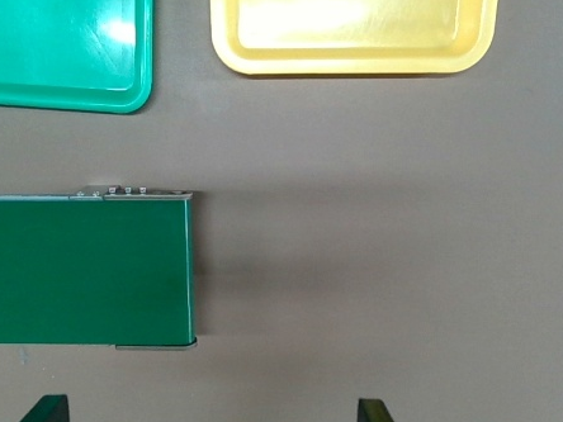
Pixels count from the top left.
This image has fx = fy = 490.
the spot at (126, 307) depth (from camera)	18.7 in
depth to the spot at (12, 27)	18.8 in
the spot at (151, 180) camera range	20.4 in
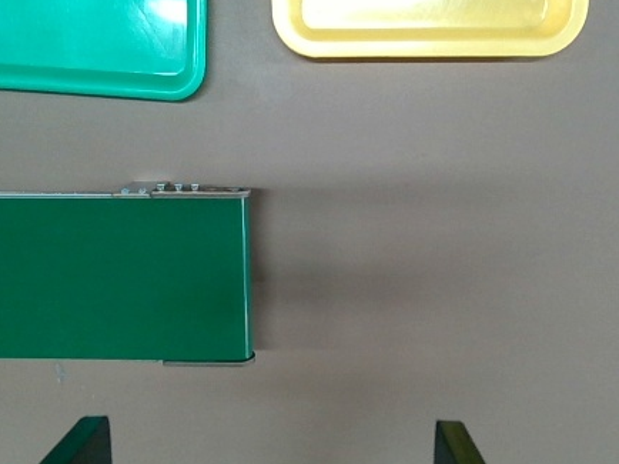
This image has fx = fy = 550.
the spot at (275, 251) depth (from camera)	21.4 in
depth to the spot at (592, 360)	22.3 in
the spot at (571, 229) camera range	21.0 in
